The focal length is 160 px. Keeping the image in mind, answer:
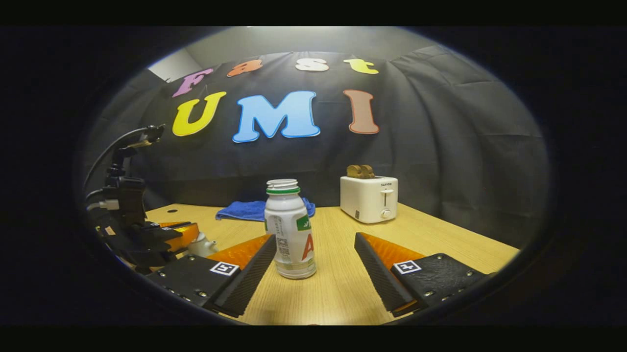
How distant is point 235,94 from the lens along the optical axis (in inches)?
26.94

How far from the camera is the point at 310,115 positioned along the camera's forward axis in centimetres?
68.7

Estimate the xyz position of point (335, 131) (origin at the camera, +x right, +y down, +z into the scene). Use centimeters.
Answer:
(12.2, -32.0, 70.2)

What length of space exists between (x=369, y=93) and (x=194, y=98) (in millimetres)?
1012

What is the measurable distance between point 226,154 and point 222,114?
10.71 inches

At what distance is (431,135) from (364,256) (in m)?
1.004

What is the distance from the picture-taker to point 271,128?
27.17 inches

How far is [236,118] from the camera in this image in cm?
70.6

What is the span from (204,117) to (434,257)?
3.339 feet

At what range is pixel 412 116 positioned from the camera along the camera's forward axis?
69.4 centimetres

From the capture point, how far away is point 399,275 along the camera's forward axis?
66 mm

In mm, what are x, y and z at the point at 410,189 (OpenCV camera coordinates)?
(532, -9, 737)

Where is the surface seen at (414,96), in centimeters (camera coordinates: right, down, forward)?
(64.9, -66.9, 67.6)

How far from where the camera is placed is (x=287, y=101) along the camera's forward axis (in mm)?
678

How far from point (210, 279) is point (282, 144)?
0.718 meters

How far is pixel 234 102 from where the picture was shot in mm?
691

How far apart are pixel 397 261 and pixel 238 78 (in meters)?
1.121

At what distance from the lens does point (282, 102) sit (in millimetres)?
678
